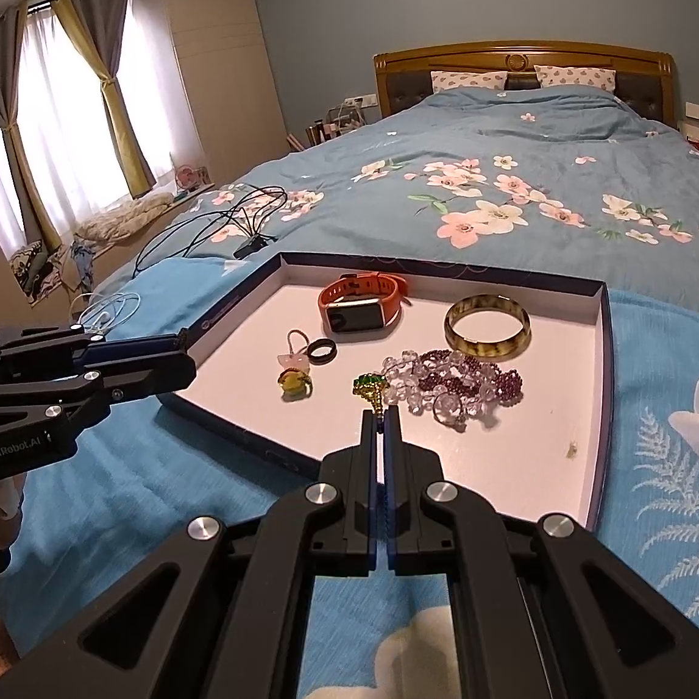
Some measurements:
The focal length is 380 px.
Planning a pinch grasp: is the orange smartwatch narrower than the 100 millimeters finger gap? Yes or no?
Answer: yes
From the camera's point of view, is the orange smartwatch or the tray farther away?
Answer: orange smartwatch
